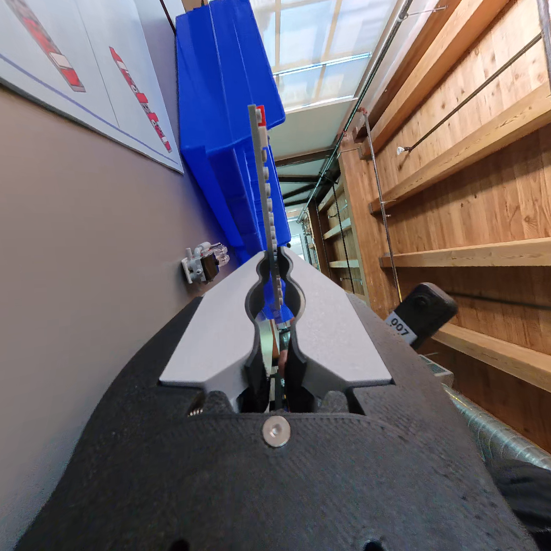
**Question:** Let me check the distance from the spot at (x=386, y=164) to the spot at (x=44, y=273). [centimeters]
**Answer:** 549.2 cm

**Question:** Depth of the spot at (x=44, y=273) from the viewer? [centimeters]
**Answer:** 6.8 cm

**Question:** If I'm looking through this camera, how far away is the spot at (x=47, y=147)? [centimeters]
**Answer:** 7.8 cm

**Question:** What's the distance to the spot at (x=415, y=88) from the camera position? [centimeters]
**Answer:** 311.5 cm

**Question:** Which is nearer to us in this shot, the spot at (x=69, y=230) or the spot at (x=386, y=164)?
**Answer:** The spot at (x=69, y=230)

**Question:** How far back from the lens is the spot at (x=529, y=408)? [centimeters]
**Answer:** 269.6 cm

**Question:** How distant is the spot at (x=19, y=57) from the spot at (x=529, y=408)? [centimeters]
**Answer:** 433.1 cm

